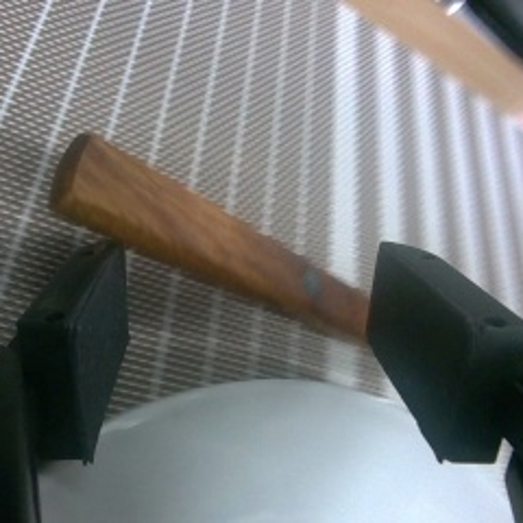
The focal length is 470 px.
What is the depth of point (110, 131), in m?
0.125
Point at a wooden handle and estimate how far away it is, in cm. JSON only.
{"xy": [232, 249], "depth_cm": 11.4}
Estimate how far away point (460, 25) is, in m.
0.260
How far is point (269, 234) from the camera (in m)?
0.141
